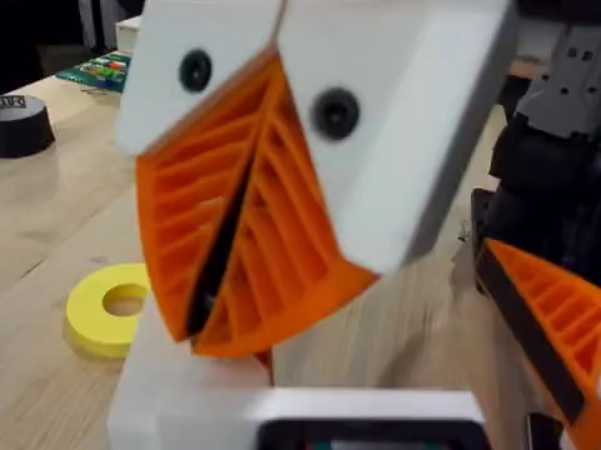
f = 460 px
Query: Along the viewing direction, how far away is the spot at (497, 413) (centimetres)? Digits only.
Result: 33.8
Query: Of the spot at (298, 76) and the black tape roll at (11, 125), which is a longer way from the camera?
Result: black tape roll at (11, 125)
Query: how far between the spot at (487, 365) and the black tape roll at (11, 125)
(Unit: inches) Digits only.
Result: 21.8
